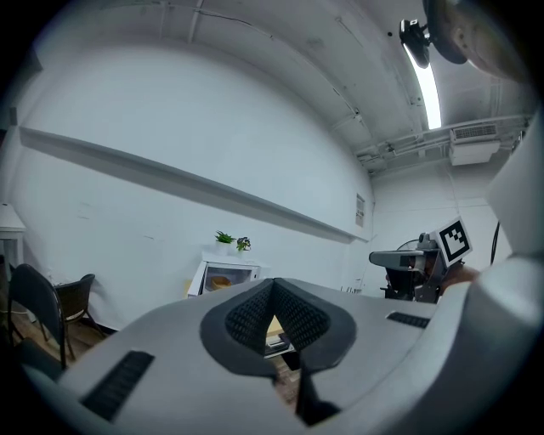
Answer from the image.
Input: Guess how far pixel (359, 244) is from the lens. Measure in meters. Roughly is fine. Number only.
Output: 2.4
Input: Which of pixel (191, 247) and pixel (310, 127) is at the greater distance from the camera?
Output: pixel (310, 127)
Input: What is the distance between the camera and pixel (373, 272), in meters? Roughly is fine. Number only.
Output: 2.2
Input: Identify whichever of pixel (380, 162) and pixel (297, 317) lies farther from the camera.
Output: pixel (380, 162)
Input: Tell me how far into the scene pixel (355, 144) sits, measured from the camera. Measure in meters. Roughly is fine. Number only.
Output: 2.0
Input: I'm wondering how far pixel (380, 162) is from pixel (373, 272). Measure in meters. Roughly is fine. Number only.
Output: 2.4
